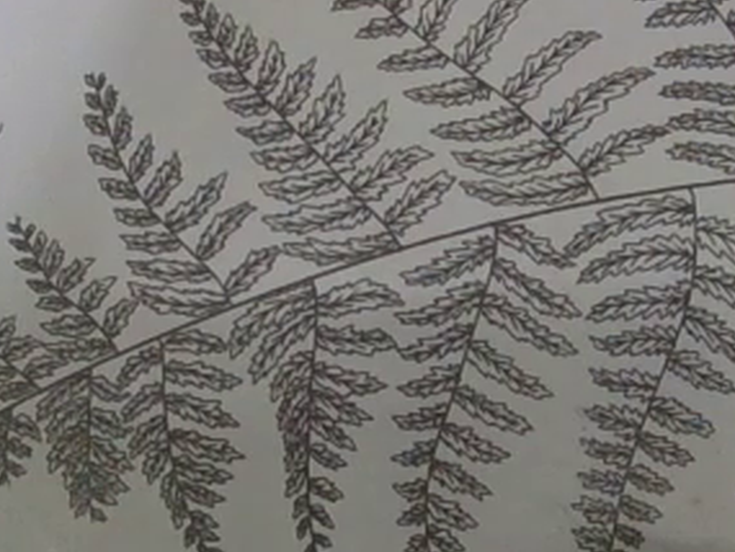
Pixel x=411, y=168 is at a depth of 4.9 in.
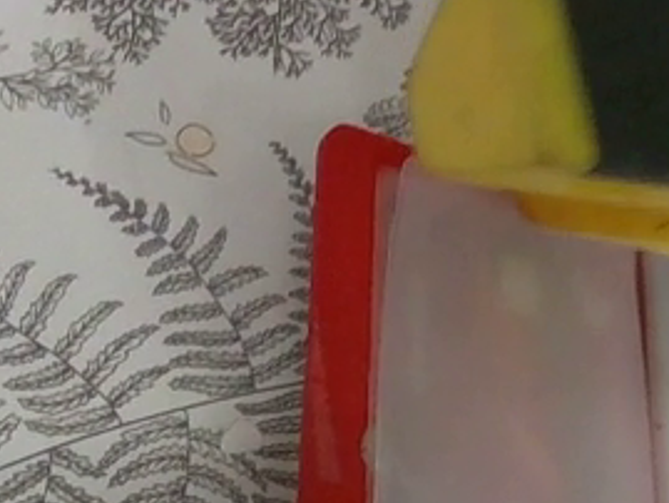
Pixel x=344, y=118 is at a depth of 7.9 in.
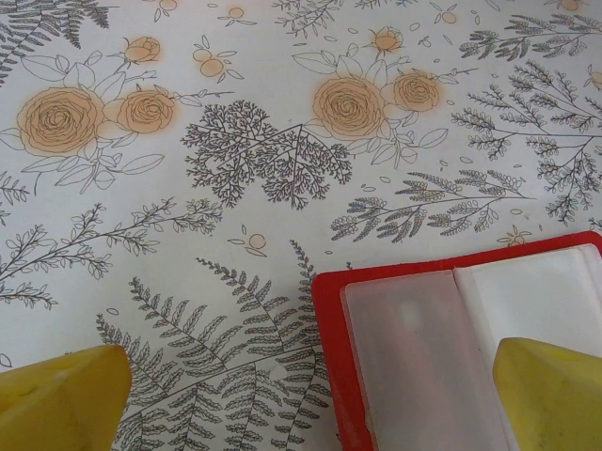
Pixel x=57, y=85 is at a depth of 7.4 in.
